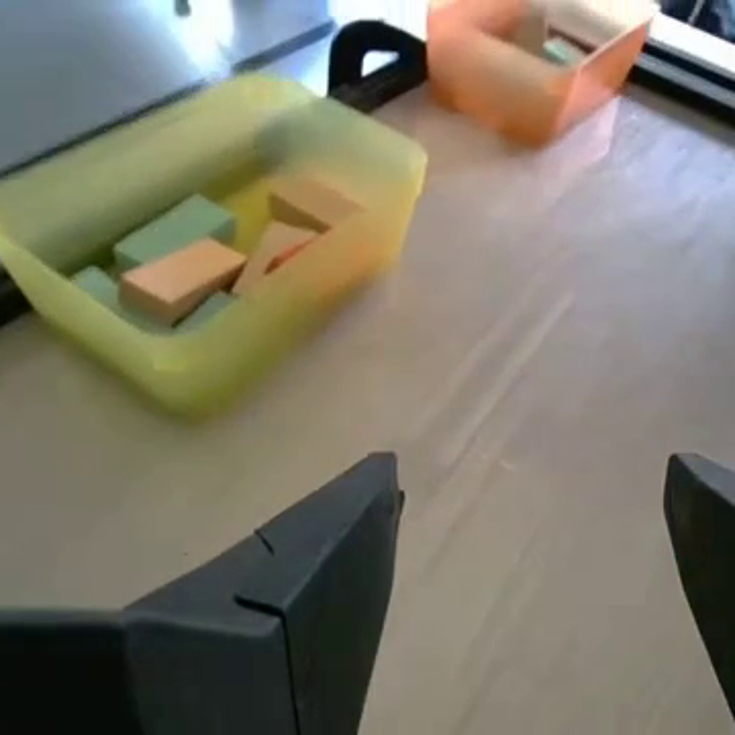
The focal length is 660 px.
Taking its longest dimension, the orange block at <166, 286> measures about 2.5 inches.
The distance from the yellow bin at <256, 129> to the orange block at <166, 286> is 5.3 inches.
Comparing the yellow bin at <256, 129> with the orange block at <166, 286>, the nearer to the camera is the orange block.
